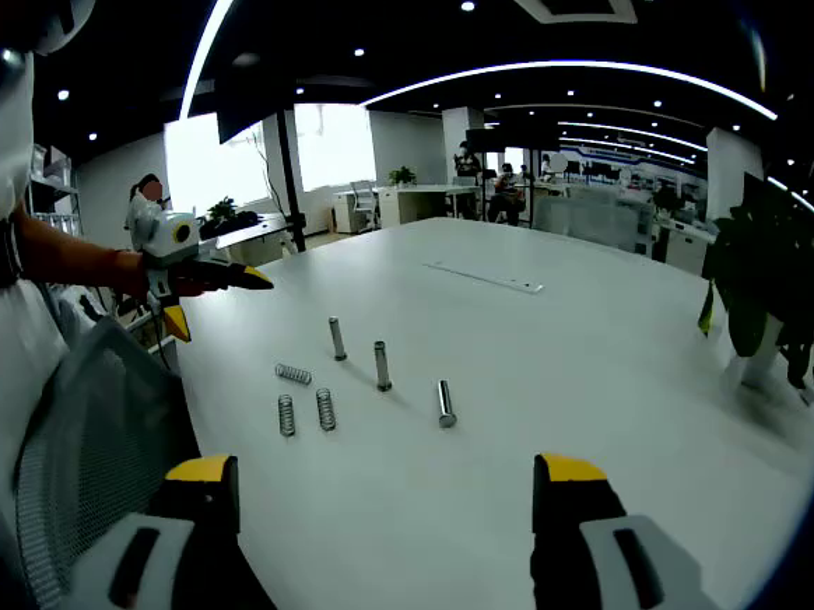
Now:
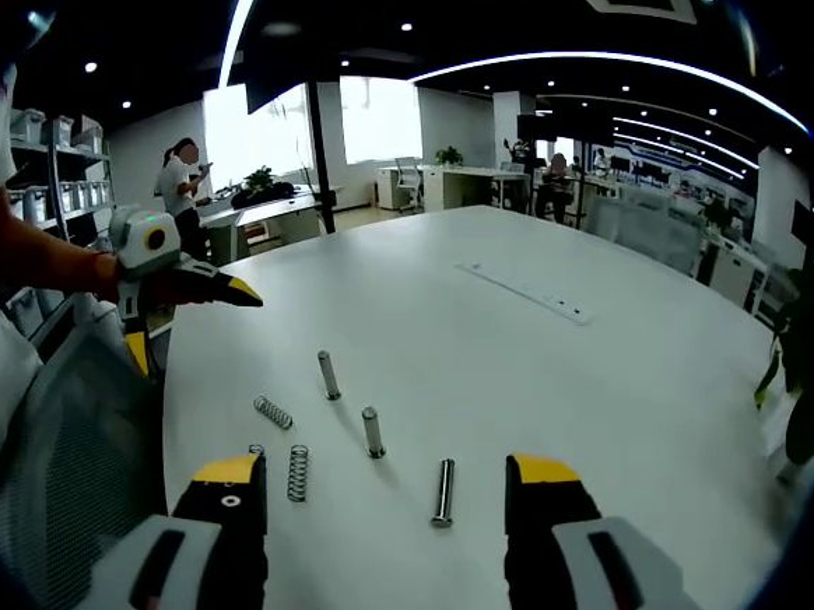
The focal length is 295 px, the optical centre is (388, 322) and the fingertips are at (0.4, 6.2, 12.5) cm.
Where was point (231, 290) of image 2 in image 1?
[246, 276]
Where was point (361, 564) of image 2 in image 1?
[390, 464]
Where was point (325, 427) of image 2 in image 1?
[339, 378]
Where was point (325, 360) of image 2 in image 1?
[334, 324]
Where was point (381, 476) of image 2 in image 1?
[391, 402]
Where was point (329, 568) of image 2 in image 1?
[364, 474]
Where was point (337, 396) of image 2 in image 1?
[344, 357]
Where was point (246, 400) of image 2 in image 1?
[267, 370]
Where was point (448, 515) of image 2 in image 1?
[451, 413]
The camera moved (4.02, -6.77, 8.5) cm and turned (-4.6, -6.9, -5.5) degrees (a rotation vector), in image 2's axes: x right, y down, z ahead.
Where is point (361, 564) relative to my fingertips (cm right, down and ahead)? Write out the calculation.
In image 1: (390, 464)
Lens distortion: too large to triangulate
Depth by eye ≈ 15.8 cm
Right of the camera ≈ -1.9 cm
Down from the camera ≈ 17.4 cm
Offset = (right, down, depth) - fingertips = (-1.9, 17.4, 15.8) - (0.4, 6.2, 12.5) = (-2.3, 11.2, 3.3) cm
If I closed now, would that point be between the fingertips? no
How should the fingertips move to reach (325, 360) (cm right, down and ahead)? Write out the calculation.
In image 1: (334, 324)
Lens distortion: small
Corrected for the turn = (334, 324) rotated by (4.6, 6.9, 5.5) degrees = (371, 297)
Disparity in y = 297 - 360 = -63 px
Pixels from centre = 297 - 322 = -25 px
Depth = (focal length × move down - pixels from centre × move ahead) / disparity = (295 × (-6.77) - (-25) × 8.5) / (-63) = (-1997.15 - (-212.5)) / (-63) = -1784.65 / (-63) = 28.3 cm
Right of the camera = (x - centre x) × depth / focal length = (325 - 388) × 28.3 / 295 = -6.0 cm
Down from the camera = (y - centre y) × depth / focal length = (360 - 322) × 28.3 / 295 = 3.6 cm
Offset = (right, down, depth) - fingertips = (-6.0, 3.6, 28.3) - (0.4, 6.2, 12.5) = (-6.4, -2.6, 15.8) cm
If I closed now, would that point be between the fingertips? no
